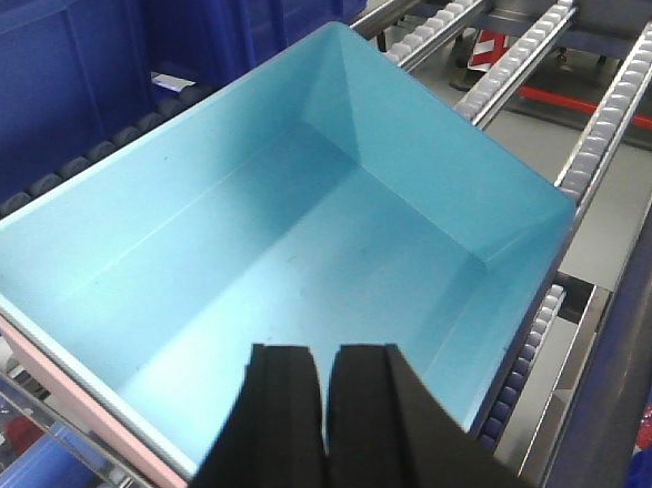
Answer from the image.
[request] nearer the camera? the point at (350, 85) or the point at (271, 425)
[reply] The point at (271, 425).
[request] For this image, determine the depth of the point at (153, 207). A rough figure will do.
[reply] 38 centimetres.
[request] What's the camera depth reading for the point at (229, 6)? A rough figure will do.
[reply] 57 centimetres.
